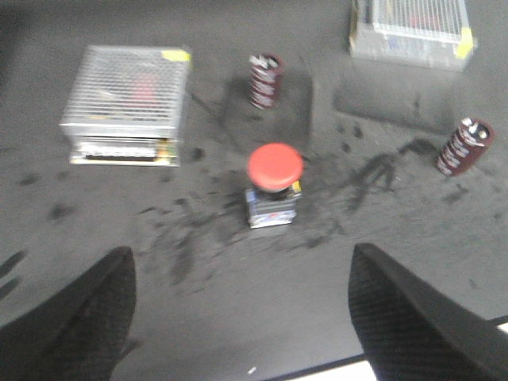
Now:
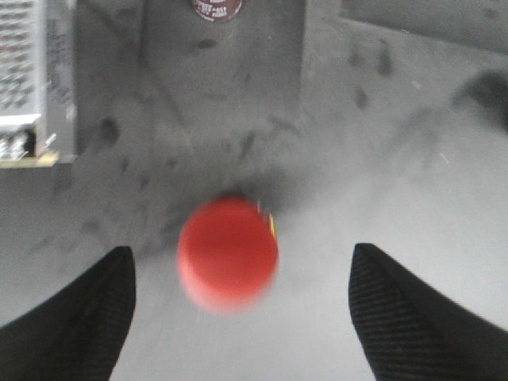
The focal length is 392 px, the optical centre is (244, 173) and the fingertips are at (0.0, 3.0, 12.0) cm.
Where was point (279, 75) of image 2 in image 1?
[297, 134]
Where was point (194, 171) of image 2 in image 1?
[246, 177]
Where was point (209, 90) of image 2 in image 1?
[258, 138]
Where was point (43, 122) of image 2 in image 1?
[174, 132]
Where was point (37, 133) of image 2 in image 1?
[170, 138]
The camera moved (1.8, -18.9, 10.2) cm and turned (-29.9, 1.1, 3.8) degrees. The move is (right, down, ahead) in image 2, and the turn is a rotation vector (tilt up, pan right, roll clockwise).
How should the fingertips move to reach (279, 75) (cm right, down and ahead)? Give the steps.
Same point in image 1: (297, 134)
Lens distortion: small
Corrected for the turn = (297, 134) rotated by (29.9, -1.1, -3.8) degrees = (289, -111)
Disparity in y = -111 − 75 = -186 px
Pixels from centre = -111 − 173 = -284 px
Depth = (focal length × move down − pixels from centre × move ahead) ÷ disparity = (392 × (-18.9) − (-284) × 10.2) ÷ (-186) = (-7408.8 − (-2896.8)) ÷ (-186) = -4512 ÷ (-186) = 24.3 cm
Right of the camera = (x − centre x) × depth ÷ focal length = (279 − 244) × 24.3 ÷ 392 = 2.2 cm
Down from the camera = (y − centre y) × depth ÷ focal length = (75 − 173) × 24.3 ÷ 392 = -6.1 cm
From the fingertips = (right, down, depth) − fingertips = (2.2, -6.1, 24.3) − (0.0, 3.0, 12.0) = (2.2, -9.1, 12.3) cm
Between the fingers? no
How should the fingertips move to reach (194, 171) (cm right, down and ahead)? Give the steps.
Same point in image 1: (246, 177)
Lens distortion: small
Corrected for the turn = (246, 177) rotated by (29.9, -1.1, -3.8) degrees = (231, -47)
Disparity in y = -47 − 171 = -218 px
Pixels from centre = -47 − 173 = -220 px
Depth = (focal length × move down − pixels from centre × move ahead) ÷ disparity = (392 × (-18.9) − (-220) × 10.2) ÷ (-218) = (-7408.8 − (-2244)) ÷ (-218) = -5164.8 ÷ (-218) = 23.7 cm
Right of the camera = (x − centre x) × depth ÷ focal length = (194 − 244) × 23.7 ÷ 392 = -3.0 cm
Down from the camera = (y − centre y) × depth ÷ focal length = (171 − 173) × 23.7 ÷ 392 = -0.1 cm
From the fingertips = (right, down, depth) − fingertips = (-3.0, -0.1, 23.7) − (0.0, 3.0, 12.0) = (-3.0, -3.1, 11.7) cm
Between the fingers? no
